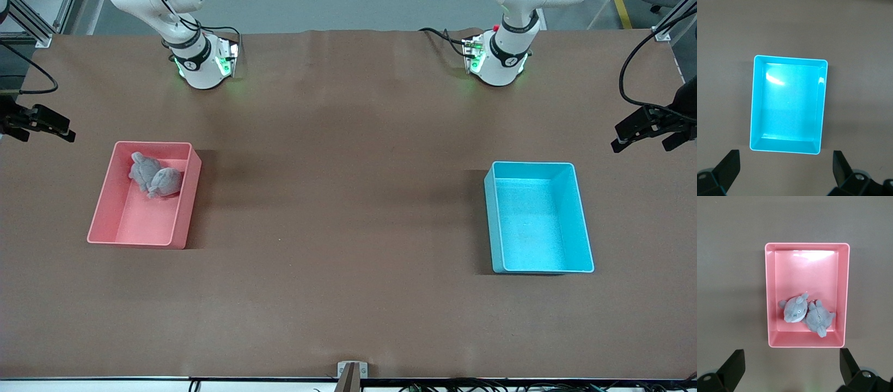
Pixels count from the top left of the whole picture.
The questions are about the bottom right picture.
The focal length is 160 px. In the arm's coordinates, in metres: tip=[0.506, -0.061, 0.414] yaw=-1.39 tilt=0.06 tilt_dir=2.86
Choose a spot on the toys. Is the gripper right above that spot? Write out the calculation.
Toys: pixel (818, 318)
Going straight down, the gripper lands at: (801, 289)
Offset right in the image: about 0.056 m
Offset up in the image: about -0.084 m
Image right, in the arm's axes = (cos(yaw), sin(yaw)) = (cos(-1.39), sin(-1.39)) = (0.180, -0.984)
Image up, in the arm's axes = (-sin(yaw), cos(yaw)) = (0.984, 0.180)
Move = offset right * image right + offset up * image up = 0.056 * (0.180, -0.984) + (-0.084) * (0.984, 0.180) = (-0.073, -0.070) m
Target = tip + move = (0.506, -0.061) + (-0.073, -0.070) = (0.433, -0.131) m
Length of the move = sqrt((-0.073)^2 + (-0.070)^2) = 0.101 m
Lined up (within 0.02 m)? 0.101 >= 0.02, so no
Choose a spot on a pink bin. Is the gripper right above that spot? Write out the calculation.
Pink bin: pixel (772, 296)
Going straight down, the gripper lands at: (801, 289)
Offset right in the image: about -0.097 m
Offset up in the image: about -0.017 m
Image right, in the arm's axes = (cos(yaw), sin(yaw)) = (cos(-1.39), sin(-1.39)) = (0.180, -0.984)
Image up, in the arm's axes = (-sin(yaw), cos(yaw)) = (0.984, 0.180)
Move = offset right * image right + offset up * image up = -0.097 * (0.180, -0.984) + (-0.017) * (0.984, 0.180) = (-0.034, 0.092) m
Target = tip + move = (0.506, -0.061) + (-0.034, 0.092) = (0.472, 0.031) m
Length of the move = sqrt((-0.034)^2 + 0.092^2) = 0.098 m
Lined up (within 0.02 m)? 0.098 >= 0.02, so no
